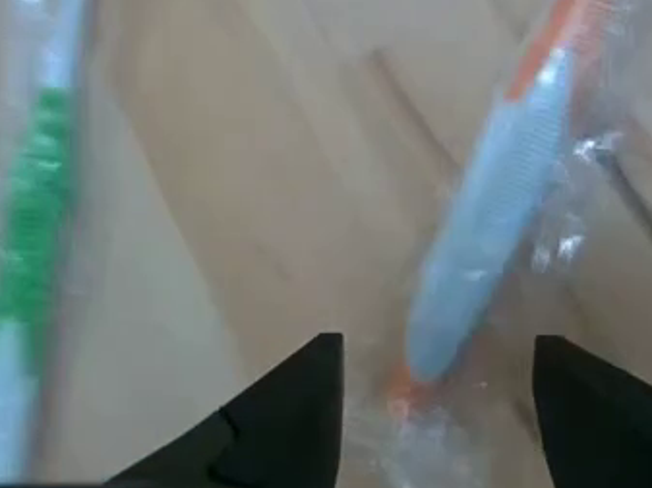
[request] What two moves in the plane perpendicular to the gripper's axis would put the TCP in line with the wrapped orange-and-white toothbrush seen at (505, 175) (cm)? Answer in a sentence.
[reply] Go 1 cm right and 3 cm up.
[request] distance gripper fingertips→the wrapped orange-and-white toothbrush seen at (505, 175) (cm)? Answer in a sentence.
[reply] The gap is 3 cm.
